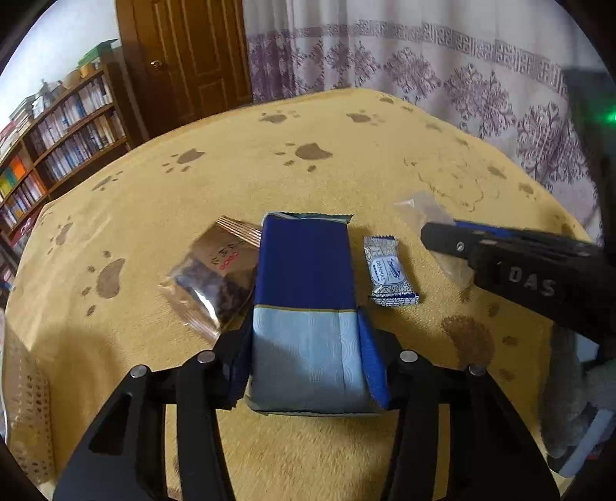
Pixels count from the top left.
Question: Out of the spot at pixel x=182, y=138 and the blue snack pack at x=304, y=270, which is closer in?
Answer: The blue snack pack at x=304, y=270

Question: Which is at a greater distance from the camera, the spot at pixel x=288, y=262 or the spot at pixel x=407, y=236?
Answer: The spot at pixel x=407, y=236

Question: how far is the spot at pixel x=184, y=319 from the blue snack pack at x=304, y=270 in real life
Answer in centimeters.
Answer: 8.7 centimeters

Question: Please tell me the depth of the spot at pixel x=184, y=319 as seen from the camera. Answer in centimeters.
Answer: 13.5 centimeters

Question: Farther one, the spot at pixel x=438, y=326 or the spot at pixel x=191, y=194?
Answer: The spot at pixel x=191, y=194

